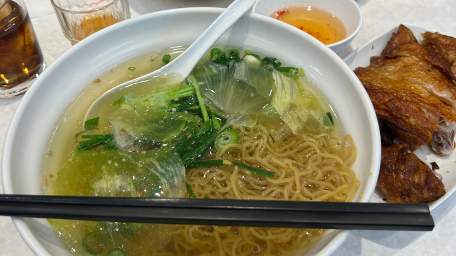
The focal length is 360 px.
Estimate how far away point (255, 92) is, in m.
0.247
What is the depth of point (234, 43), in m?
0.270
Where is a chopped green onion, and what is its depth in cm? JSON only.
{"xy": [234, 163], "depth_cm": 22.0}
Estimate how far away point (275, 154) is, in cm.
22.7
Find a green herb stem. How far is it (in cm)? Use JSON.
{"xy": [199, 98], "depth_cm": 24.0}
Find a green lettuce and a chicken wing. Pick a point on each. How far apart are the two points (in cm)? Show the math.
Green lettuce: at (123, 173), depth ≈ 20.5 cm
Chicken wing: at (407, 177), depth ≈ 24.0 cm
Gap across the image ≈ 17.9 cm
Depth gap = 24.0 − 20.5 = 3.5 cm
Distance = √(gap across the image² + depth gap²) = √(17.9² + 3.5²) = 18.2 cm
